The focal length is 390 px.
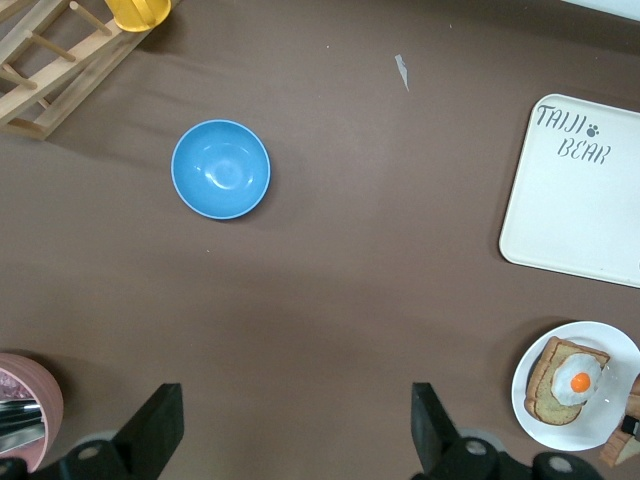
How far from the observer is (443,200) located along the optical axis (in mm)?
599

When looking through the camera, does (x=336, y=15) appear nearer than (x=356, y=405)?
Yes

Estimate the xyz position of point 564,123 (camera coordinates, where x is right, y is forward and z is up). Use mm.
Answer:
(369, 588, 185)

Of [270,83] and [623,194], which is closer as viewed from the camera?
[270,83]

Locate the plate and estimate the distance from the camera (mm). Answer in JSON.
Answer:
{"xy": [535, 410], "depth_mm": 607}

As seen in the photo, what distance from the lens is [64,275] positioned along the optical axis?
58.4 cm

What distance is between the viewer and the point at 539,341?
606mm

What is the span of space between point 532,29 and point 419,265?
0.389 m

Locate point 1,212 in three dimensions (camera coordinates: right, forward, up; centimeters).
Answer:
(-47.7, 56.8, 4.7)

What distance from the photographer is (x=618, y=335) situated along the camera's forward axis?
0.605 metres

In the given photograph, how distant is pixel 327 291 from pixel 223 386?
0.227 m

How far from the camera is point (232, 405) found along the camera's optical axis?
24.49 inches

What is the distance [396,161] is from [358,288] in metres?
0.204

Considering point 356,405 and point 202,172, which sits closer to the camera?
point 202,172

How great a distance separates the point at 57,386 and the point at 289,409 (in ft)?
1.155

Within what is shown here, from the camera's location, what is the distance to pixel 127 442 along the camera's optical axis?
0.373ft

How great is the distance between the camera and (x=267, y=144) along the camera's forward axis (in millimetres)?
575

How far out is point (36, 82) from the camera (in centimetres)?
47.6
